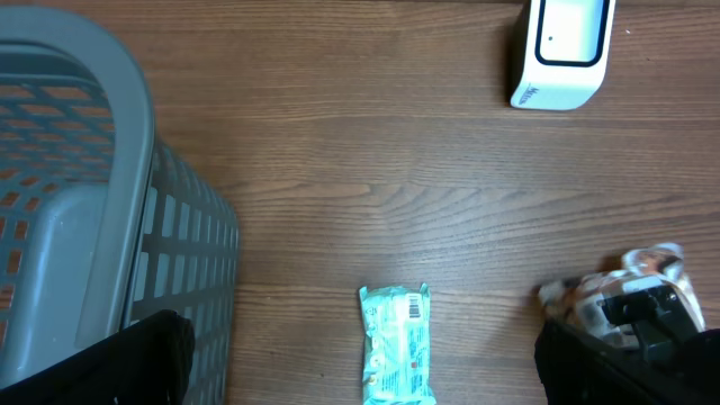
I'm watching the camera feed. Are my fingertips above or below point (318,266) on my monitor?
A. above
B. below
B
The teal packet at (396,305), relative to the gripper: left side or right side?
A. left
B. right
B
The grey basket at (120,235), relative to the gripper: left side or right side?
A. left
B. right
A
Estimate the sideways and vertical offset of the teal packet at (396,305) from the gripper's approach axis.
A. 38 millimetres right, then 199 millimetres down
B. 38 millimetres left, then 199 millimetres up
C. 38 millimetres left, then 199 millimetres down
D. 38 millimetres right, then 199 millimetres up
A
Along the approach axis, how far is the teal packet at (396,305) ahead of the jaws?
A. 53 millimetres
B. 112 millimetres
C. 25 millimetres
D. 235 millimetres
D
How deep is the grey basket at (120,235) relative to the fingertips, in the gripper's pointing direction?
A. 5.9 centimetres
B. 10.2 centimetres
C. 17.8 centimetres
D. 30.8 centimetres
A
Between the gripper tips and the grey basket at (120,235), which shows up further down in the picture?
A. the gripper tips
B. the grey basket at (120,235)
A
